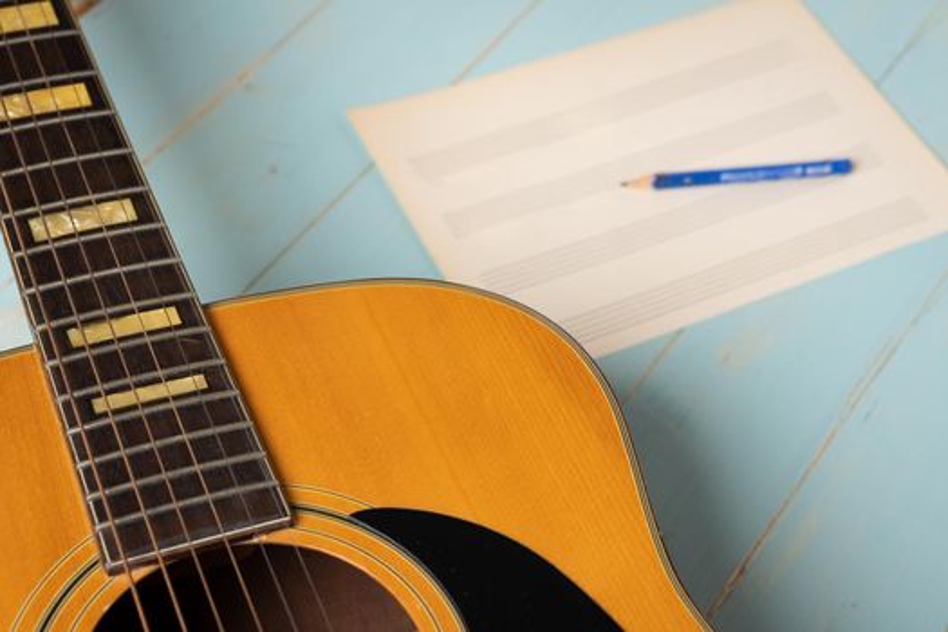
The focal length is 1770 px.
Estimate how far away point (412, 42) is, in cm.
108.0
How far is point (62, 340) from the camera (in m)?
0.776
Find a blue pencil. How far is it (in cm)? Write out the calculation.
Pixel: (743, 174)
Edges: (622, 185), (853, 165)
Apparent size = √((853 − 622)² + (185 − 165)²) = 232 px
Real size ≈ 13.5 cm
Depth = focal length × real size / apparent size = 1770 × 13.5 / 232 = 103.0 cm
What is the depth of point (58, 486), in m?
0.746
